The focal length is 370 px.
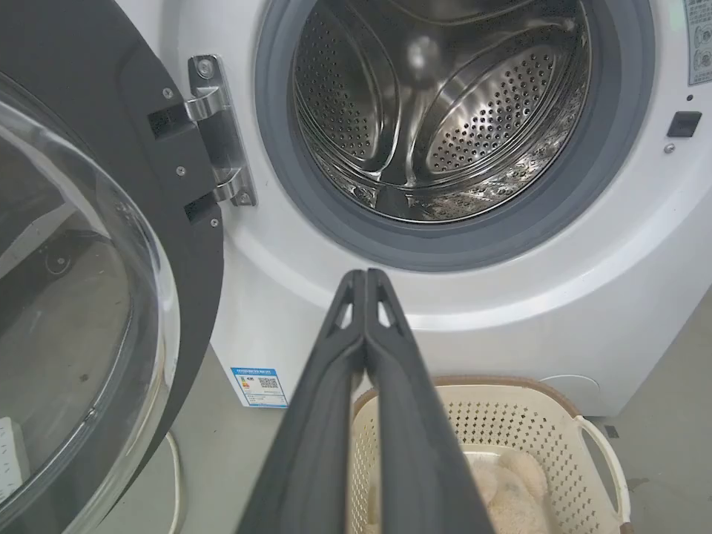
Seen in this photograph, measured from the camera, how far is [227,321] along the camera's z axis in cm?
48.3

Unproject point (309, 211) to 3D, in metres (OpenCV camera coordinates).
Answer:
(-0.050, -0.059, 0.385)

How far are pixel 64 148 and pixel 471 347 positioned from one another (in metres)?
0.437

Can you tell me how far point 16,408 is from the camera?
0.843 ft

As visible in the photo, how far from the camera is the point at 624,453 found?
20.78 inches

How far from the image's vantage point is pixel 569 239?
0.371m

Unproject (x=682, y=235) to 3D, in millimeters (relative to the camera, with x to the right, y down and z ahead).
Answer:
(319, -31, 329)

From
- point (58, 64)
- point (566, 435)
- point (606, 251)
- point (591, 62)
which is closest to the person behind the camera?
point (58, 64)

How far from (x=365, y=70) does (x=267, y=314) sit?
307 millimetres

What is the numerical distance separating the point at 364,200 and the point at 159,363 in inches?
11.76

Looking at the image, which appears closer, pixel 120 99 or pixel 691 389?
pixel 120 99

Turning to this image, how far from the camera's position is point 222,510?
1.746ft

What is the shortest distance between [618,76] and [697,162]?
0.390 feet

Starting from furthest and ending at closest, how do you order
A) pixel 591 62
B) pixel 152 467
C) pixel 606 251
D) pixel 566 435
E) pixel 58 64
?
pixel 152 467
pixel 566 435
pixel 606 251
pixel 591 62
pixel 58 64

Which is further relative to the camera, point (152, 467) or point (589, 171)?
point (152, 467)

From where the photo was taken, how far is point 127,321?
0.287m

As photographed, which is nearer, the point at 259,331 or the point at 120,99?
the point at 120,99

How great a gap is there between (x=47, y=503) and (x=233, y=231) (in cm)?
26.2

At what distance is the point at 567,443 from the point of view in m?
0.445

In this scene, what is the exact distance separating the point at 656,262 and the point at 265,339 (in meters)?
0.469

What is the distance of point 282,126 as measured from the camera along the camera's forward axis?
0.331 metres

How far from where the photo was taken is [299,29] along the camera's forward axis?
279mm

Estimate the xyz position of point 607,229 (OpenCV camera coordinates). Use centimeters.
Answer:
(25.9, -3.9, 35.7)
